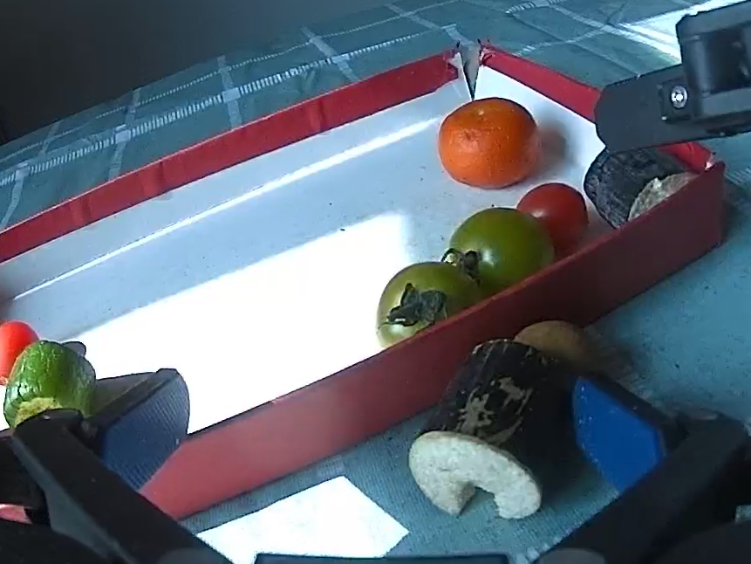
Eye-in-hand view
1. Turn this picture upside down. Is the small red tomato seen at (10, 331) then on the right or left of the orange seen at (489, 146)?
right
2. The green fruit seen at (49, 374) never gets reached by a sideways scan starting at the image centre if the scan goes which way, left or right?
right
3. When the small red tomato seen at (10, 331) is pulled away from the orange seen at (489, 146), which side of the small red tomato seen at (10, 331) goes first, left or right?
left
4. If a hook dragged the green fruit seen at (49, 374) horizontally until it reached the nearer side edge of the picture, would it move right or left?
left
